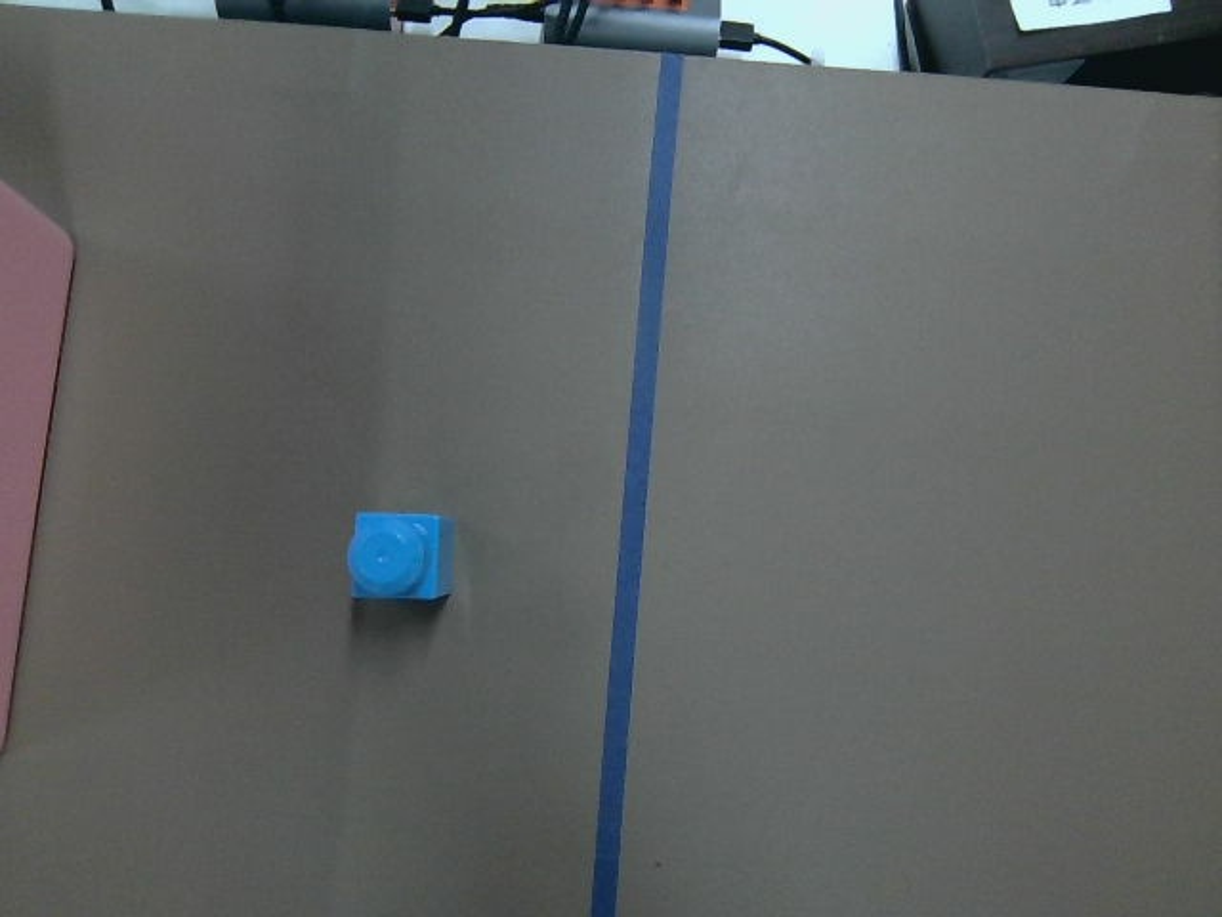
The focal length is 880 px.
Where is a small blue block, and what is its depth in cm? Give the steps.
Pixel: (401, 553)
Edges: (398, 599), (402, 515)
Size in the image = sqrt((402 - 398)**2 + (599 - 515)**2) = 84 px
True size ~ 3.0 cm
Distance from the camera = focal length * true size / size in the image = 880 * 3.0 / 84 = 31.4 cm
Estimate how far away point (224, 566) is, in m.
0.362
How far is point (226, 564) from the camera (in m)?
0.363
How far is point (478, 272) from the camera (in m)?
0.379
